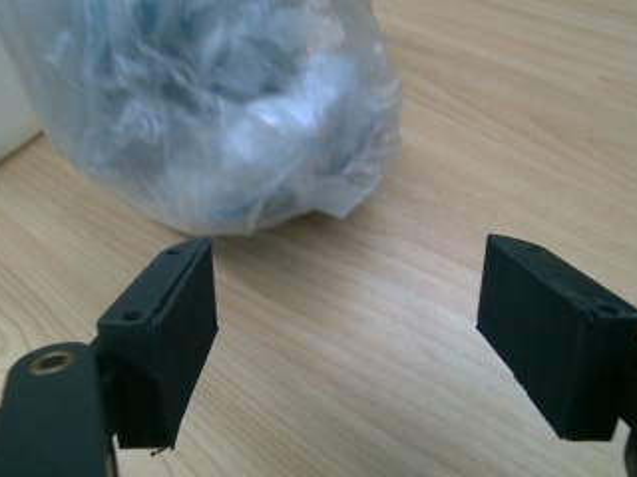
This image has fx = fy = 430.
Distance to the point at (x=626, y=94) exceeds distance to the point at (x=375, y=322) by how much? 0.072 meters
Please report the distance between the lens and the point at (x=478, y=32). 0.277 meters
Between the point at (x=215, y=267) and the point at (x=478, y=152), which is further from where the shot was taken? the point at (x=478, y=152)
Can you tell how far the point at (x=426, y=328) is from the camera? 0.169 meters
